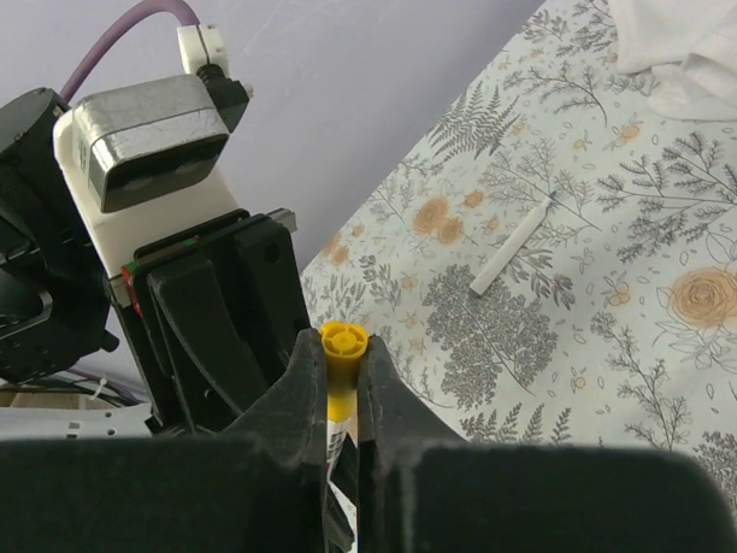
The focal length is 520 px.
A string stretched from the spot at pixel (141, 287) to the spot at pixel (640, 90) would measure 42.1 cm.
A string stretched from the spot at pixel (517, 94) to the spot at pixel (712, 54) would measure 22.5 cm.
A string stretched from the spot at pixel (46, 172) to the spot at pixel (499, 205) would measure 37.8 cm.
